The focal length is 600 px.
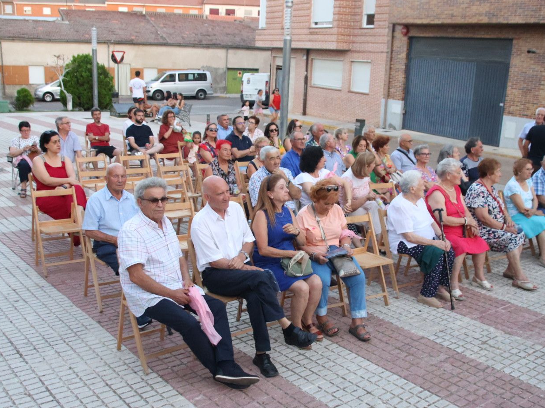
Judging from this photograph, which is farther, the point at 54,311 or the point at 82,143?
the point at 82,143

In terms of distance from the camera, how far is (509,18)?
17331mm

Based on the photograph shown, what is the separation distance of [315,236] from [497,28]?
50.3 ft

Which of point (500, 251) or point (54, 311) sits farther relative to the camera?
point (500, 251)

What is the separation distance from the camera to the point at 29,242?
26.0 feet

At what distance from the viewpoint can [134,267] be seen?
179 inches

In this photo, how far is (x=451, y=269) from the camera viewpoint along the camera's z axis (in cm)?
642

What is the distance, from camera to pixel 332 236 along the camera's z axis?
5783 millimetres

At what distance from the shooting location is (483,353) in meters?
5.19

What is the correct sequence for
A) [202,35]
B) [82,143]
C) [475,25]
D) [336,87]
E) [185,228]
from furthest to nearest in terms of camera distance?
[202,35] > [336,87] > [475,25] > [82,143] > [185,228]

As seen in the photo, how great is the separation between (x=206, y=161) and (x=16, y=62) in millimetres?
35650

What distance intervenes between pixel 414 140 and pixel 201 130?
7.45 meters

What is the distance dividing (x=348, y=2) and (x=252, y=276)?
22.1m

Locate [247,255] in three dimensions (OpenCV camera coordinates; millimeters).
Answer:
(-221, 452, 5220)

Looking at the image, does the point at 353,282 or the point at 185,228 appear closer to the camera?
the point at 353,282

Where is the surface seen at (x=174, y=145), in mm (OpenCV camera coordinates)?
(-1779, -1069, 11025)

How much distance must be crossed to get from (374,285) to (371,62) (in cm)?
1871

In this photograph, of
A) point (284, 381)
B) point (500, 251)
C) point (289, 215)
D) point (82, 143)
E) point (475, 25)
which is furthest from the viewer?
point (475, 25)

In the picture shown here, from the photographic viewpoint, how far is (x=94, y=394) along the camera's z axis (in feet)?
14.3

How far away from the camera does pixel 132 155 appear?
9.97 meters

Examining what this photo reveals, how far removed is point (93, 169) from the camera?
11.1m

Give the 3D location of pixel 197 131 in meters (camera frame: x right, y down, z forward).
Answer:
(-1.26, -1.22, 10.17)

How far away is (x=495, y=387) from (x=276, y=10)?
26687 millimetres
